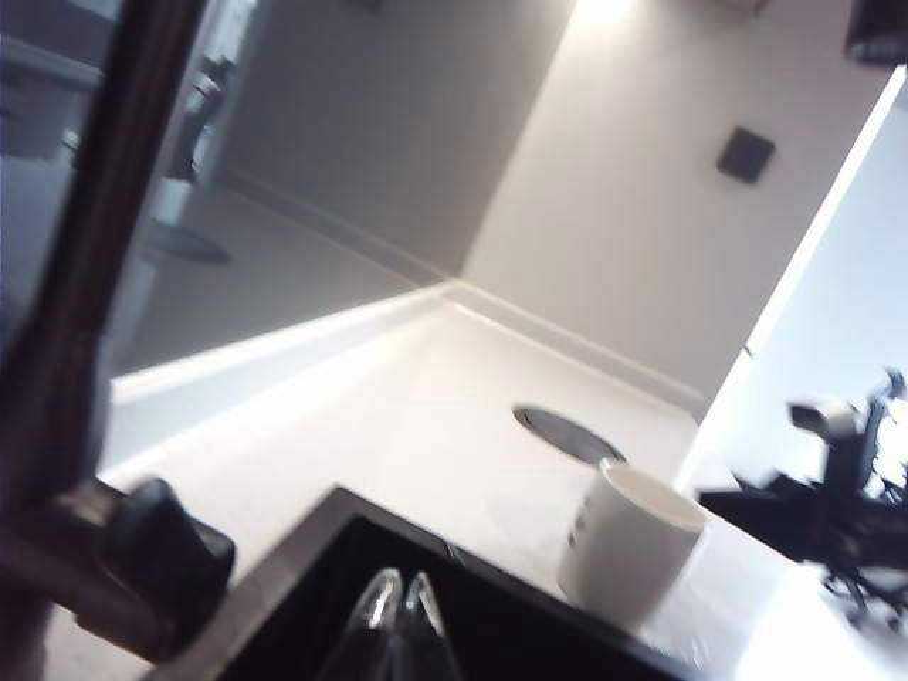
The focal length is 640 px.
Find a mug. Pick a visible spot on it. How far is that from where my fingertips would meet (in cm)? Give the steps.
Where the fingertips would meet: pixel (402, 600), depth ≈ 9.5 cm
Mug: pixel (639, 531), depth ≈ 44.4 cm
Ahead = object depth - fingertip depth = 44.4 - 9.5 = 34.9 cm
Right of the fingertips ≈ 12.8 cm
Down from the fingertips ≈ 9.2 cm
Total distance = √(ahead² + right² + down²) = √(34.9² + 12.8² + 9.2²) = 38.3 cm
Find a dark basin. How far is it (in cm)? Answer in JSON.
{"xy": [275, 627], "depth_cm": 34.3}
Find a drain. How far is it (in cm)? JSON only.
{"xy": [559, 432], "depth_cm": 84.2}
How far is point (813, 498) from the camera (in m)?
0.537
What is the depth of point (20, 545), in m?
0.206
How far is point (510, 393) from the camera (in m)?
0.930
